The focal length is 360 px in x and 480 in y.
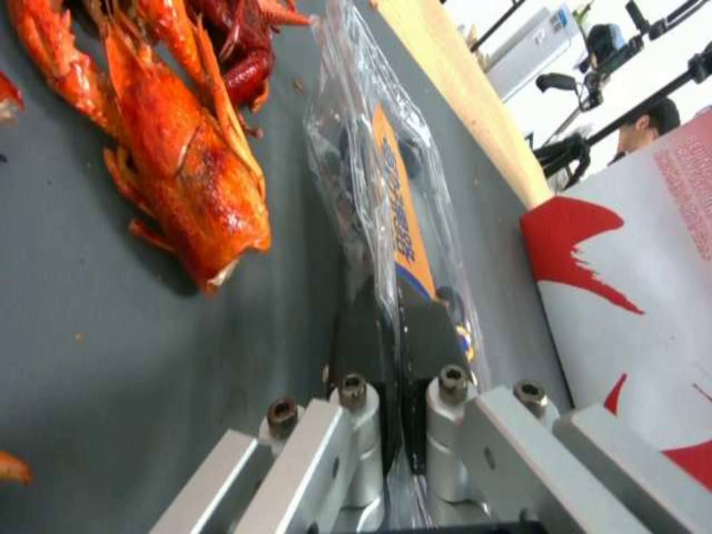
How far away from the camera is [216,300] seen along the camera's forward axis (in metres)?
0.114

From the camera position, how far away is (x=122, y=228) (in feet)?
0.325

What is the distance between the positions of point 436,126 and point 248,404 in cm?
29.3

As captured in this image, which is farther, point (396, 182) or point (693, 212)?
point (693, 212)

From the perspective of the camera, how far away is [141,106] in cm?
9.2

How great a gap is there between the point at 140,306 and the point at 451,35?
0.591 metres

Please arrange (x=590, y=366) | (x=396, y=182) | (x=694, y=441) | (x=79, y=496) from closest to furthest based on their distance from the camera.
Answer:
(x=79, y=496), (x=396, y=182), (x=694, y=441), (x=590, y=366)

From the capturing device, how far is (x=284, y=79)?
18.1cm

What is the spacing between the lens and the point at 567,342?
15.38 inches

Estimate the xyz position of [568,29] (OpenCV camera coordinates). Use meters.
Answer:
(1.586, -1.344, 2.651)

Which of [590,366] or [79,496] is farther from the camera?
[590,366]

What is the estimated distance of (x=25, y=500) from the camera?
0.070 m

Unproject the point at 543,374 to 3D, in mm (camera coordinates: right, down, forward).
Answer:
(176, 73, 335)

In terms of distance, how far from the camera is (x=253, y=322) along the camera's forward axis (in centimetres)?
12.1

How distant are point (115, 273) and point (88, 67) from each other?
0.041 meters

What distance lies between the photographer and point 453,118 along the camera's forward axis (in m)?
0.400

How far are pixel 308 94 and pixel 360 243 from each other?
9.2 centimetres

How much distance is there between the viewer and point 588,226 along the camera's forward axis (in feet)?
1.274

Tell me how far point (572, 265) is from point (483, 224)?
4.96 inches

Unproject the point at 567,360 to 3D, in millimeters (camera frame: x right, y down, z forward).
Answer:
(231, 74, 388)

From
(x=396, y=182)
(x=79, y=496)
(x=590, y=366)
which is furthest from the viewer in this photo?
(x=590, y=366)

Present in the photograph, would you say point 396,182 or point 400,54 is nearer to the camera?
point 396,182

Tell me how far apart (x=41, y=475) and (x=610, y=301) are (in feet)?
1.410
